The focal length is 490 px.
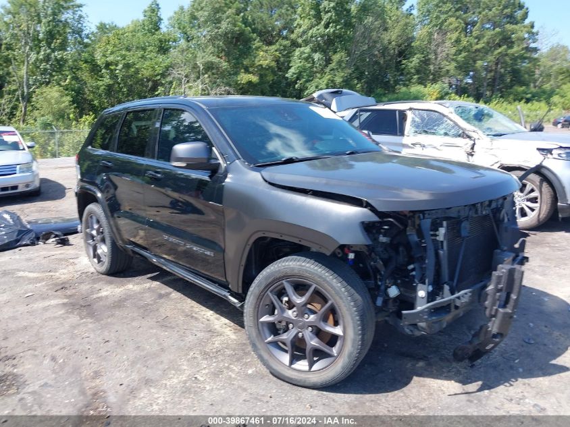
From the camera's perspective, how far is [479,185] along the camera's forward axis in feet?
10.5

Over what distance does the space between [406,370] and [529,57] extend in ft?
198

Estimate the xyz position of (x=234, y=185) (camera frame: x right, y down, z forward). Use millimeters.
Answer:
(-374, -208, 3588)

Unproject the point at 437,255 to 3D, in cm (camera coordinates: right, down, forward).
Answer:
(95, 26, 305)

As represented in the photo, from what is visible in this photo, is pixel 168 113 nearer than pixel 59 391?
No

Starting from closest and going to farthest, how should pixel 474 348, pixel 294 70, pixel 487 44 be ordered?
pixel 474 348 < pixel 294 70 < pixel 487 44

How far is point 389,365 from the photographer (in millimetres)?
3548

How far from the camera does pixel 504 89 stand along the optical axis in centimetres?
5483

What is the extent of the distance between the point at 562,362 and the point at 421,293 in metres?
1.44

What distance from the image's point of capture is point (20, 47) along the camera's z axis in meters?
38.0

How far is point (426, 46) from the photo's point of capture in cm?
4749

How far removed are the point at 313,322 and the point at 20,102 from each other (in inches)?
1653

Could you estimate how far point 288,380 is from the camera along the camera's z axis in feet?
10.8

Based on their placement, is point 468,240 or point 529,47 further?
point 529,47

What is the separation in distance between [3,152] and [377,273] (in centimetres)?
1073

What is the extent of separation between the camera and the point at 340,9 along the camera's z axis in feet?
130

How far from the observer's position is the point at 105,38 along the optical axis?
4376cm

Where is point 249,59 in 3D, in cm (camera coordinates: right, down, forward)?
(-289, -1261, 3988)

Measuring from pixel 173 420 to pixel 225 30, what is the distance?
3915cm

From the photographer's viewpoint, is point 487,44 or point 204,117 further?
point 487,44

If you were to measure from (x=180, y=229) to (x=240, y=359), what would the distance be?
1.20 metres

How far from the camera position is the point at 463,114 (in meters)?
7.89

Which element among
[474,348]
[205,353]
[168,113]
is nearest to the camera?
[474,348]
